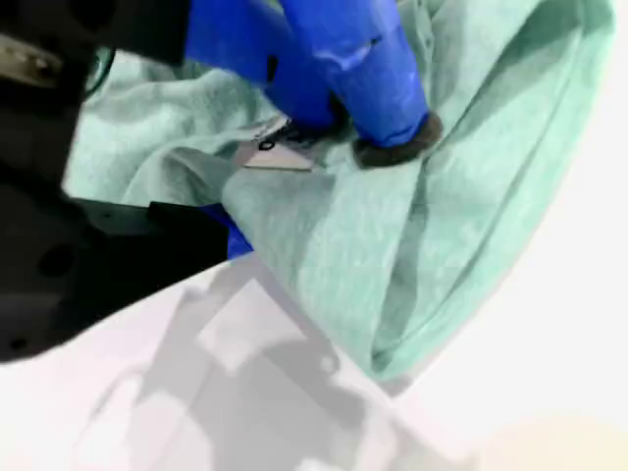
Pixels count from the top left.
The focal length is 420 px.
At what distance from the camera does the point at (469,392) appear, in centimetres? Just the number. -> 9.6
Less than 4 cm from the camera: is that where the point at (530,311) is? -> no
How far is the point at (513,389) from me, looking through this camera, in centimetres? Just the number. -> 9.4
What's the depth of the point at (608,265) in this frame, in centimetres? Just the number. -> 9.4
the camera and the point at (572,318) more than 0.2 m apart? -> no
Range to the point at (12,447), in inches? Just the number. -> 6.0
